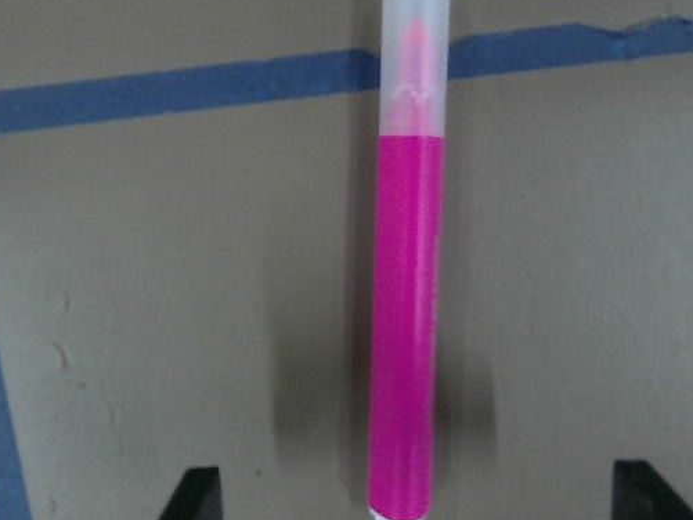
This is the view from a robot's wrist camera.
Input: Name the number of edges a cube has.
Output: A cube has 12 edges.
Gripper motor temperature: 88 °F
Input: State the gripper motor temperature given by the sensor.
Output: The gripper motor temperature is 88 °F.
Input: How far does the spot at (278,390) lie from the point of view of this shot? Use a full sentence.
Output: Along the camera's viewing axis, the spot at (278,390) is 16.5 cm out.
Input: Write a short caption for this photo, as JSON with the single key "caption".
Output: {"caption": "A bright marker lying on a plain surface marked with tape"}
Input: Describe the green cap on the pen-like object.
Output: The cap isn't green; it is translucent and whitish, with a pink tip showing through it.
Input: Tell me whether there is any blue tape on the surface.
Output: Yes, there are strips of blue tape on the surface.
